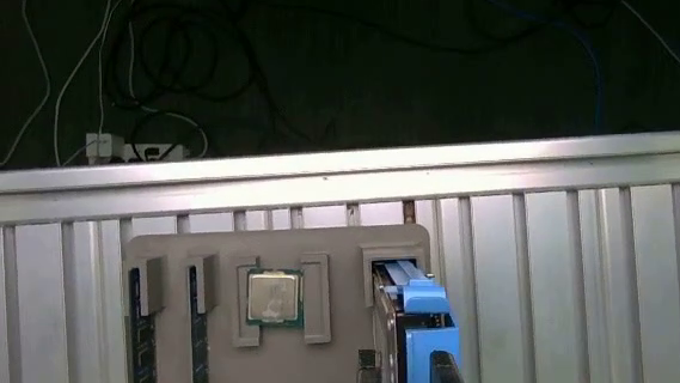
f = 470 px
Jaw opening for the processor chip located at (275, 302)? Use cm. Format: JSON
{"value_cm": 3.5}
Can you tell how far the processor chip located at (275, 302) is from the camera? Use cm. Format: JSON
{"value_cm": 31.2}
